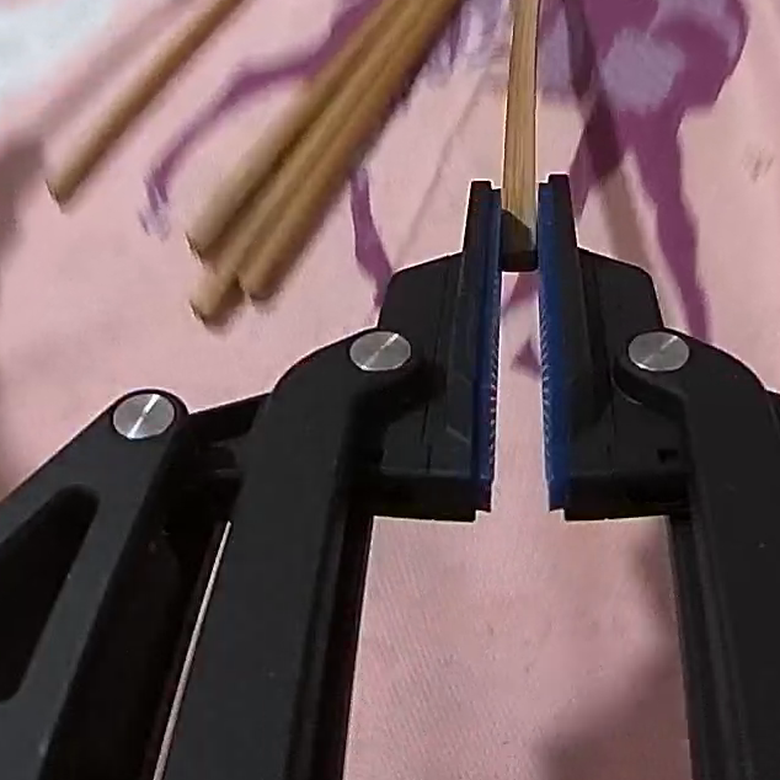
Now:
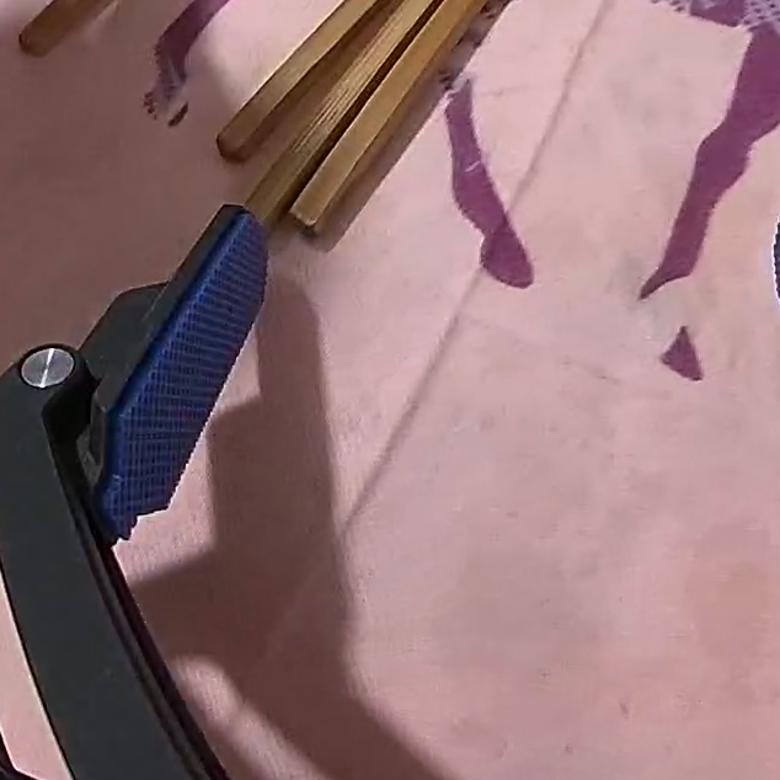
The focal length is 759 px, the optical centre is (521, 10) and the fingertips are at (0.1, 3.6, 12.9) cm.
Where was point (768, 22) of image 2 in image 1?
[610, 91]
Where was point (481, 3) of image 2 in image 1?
[378, 115]
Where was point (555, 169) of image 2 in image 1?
[429, 233]
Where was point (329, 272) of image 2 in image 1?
[270, 327]
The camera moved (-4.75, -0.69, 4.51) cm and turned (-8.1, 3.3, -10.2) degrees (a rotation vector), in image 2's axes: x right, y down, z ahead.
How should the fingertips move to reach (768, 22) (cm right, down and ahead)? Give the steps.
Match in image 1: (610, 91)
Lens distortion: small
With the camera's turn undone = (610, 91) rotated by (8.1, -3.3, 10.2) degrees = (560, -6)
Disparity in x = 560 - 768 = -208 px
Pixels from centre = 560 - 521 = 39 px
Depth = (focal length · move right - pixels from centre · move ahead) / disparity = (759 · (-4.75) - 39 · 4.51) / (-208) = (-3605.25 - 175.89) / (-208) = -3781.14 / (-208) = 18.2 cm
Right of the camera ≈ 6.1 cm
Down from the camera ≈ 0.3 cm
From the fingertips = (right, down, depth) - fingertips = (6.1, 0.3, 18.2) - (0.1, 3.6, 12.9) = (6.0, -3.3, 5.3) cm
Is that point where the fingertips would close? no
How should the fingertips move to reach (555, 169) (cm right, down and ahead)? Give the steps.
Match in image 1: (429, 233)
Lens distortion: small
With the camera's turn undone = (429, 233) rotated by (8.1, -3.3, 10.2) degrees = (360, 99)
Disparity in x = 360 - 555 = -195 px
Pixels from centre = 360 - 521 = -161 px
Depth = (focal length · move right - pixels from centre · move ahead) / disparity = (759 · (-4.75) - (-161) · 4.51) / (-195) = (-3605.25 - (-726.11)) / (-195) = -2879.14 / (-195) = 14.8 cm
Right of the camera = (x - centre x) · depth / focal length = (555 - 521) · 14.8 / 759 = 0.7 cm
Down from the camera = (y - centre y) · depth / focal length = (169 - 10) · 14.8 / 759 = 3.1 cm
From the fingertips = (right, down, depth) - fingertips = (0.7, 3.1, 14.8) - (0.1, 3.6, 12.9) = (0.6, -0.5, 1.9) cm
Is that point where the fingertips would close? no
